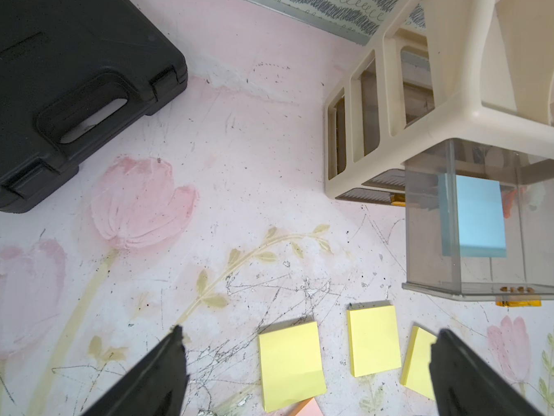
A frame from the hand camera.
If this photo were flipped horizontally, left to right, would the yellow sticky note located at 291,369 be on the left or right side of the yellow paper scrap located at 415,378? Right.
If the image were flipped only top to bottom, which side of the yellow sticky note located at 291,369 would the yellow paper scrap located at 415,378 be on, right or left? Right.
